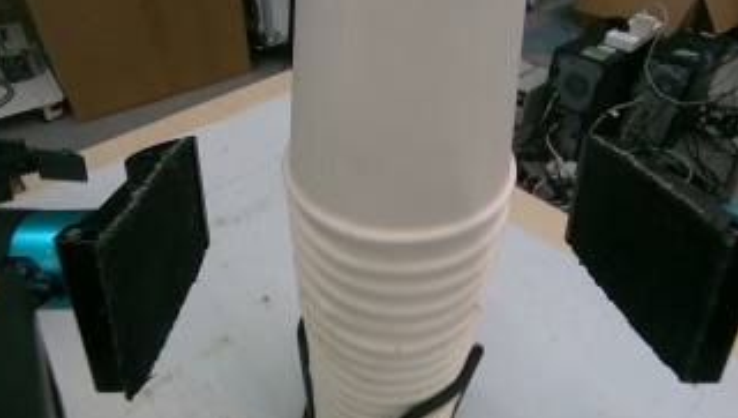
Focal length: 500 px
The depth at the surface at <619, 51> is 1.50m.
The depth of the surface at <215, 232> is 0.51m.
The surface at <21, 125> lies at roughly 1.91m from the camera.
Measured point to point, the surface at <21, 125> and the surface at <215, 232> are 1.89m apart.
Of the surface at <183, 361> and the surface at <208, 88>, the one sitting further away is the surface at <208, 88>.
